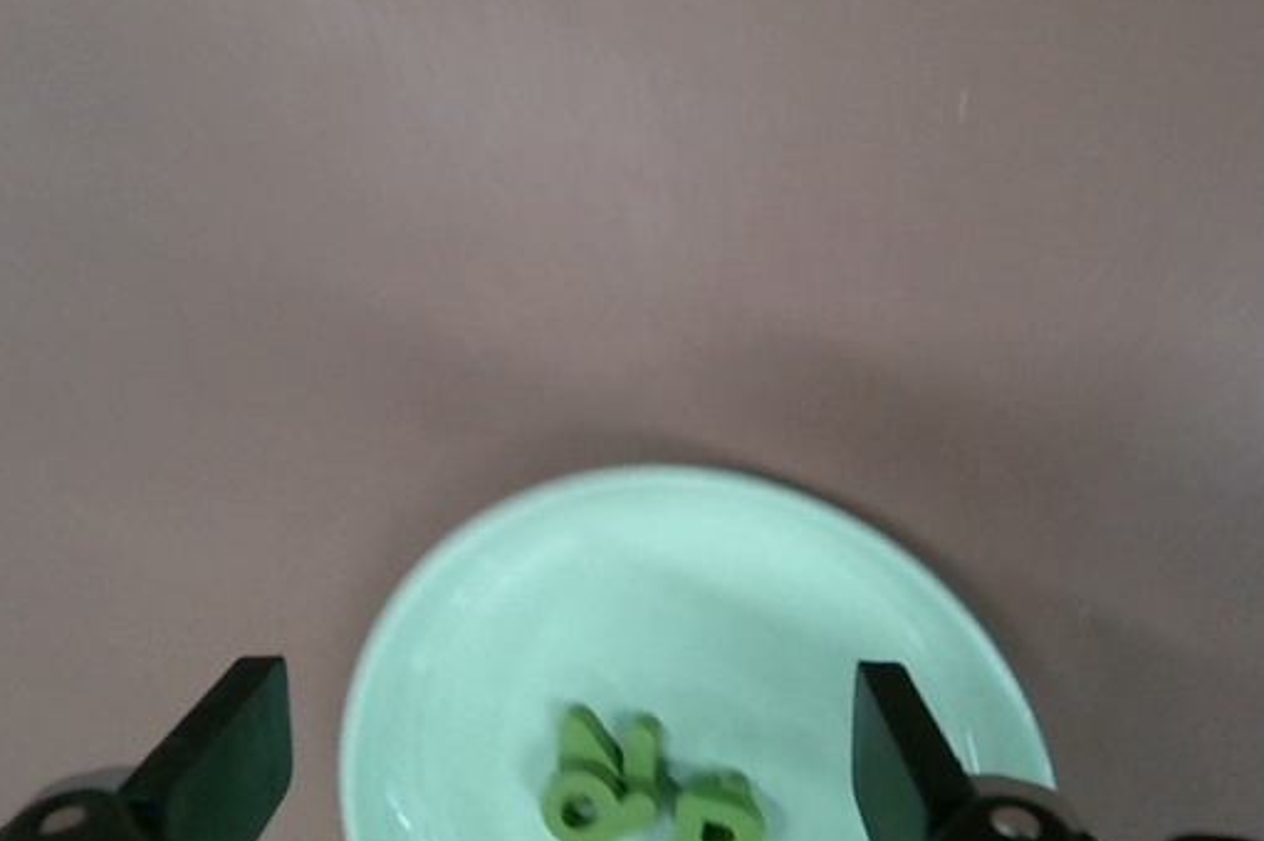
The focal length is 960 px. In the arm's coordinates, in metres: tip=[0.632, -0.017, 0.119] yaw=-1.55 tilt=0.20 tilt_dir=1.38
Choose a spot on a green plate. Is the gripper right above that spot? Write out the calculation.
Green plate: at (708, 599)
Going straight down, the gripper lands at: (673, 547)
Error right in the picture ≈ 0.010 m
Error up in the picture ≈ -0.015 m
Picture right, in the arm's axes = (cos(yaw), sin(yaw)) = (cos(-1.55), sin(-1.55)) = (0.021, -1.000)
Picture up, in the arm's axes = (-sin(yaw), cos(yaw)) = (1.000, 0.021)
Move = error right × picture right + error up × picture up = 0.010 × (0.021, -1.000) + (-0.015) × (1.000, 0.021) = (-0.015, -0.010) m
Goal = tip + move = (0.632, -0.017) + (-0.015, -0.010) = (0.617, -0.027) m
Length of the move = √((-0.015)² + (-0.010)²) = 0.018 m
Lined up (within 0.02 m)? 0.018 < 0.02, so yes
